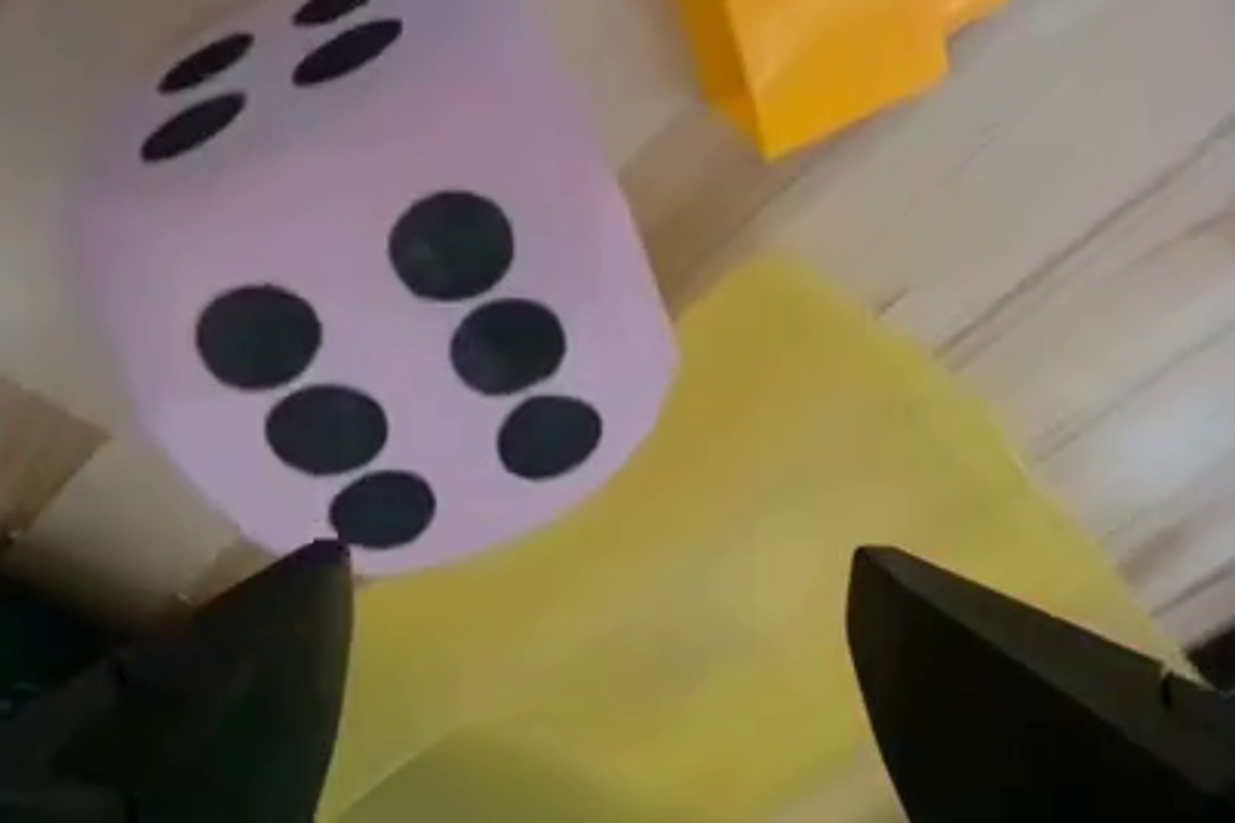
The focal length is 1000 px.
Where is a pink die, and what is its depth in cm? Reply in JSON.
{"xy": [373, 256], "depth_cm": 13.4}
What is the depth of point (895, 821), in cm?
39.7
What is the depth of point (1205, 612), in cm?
39.7
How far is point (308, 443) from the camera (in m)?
0.151
